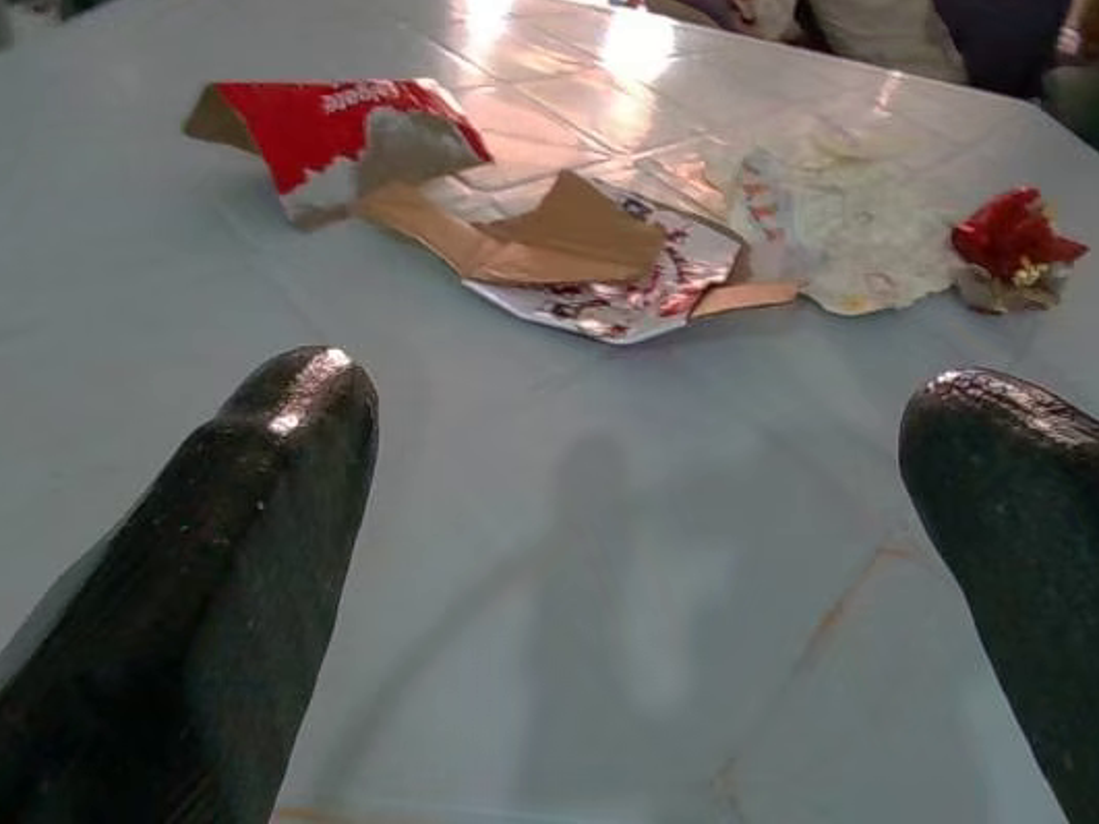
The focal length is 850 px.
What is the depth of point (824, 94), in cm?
69.4
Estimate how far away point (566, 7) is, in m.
0.751
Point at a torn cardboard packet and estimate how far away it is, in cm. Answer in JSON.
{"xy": [603, 263], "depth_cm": 33.5}
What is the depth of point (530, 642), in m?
0.198
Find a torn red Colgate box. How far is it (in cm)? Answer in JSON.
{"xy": [336, 141], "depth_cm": 34.0}
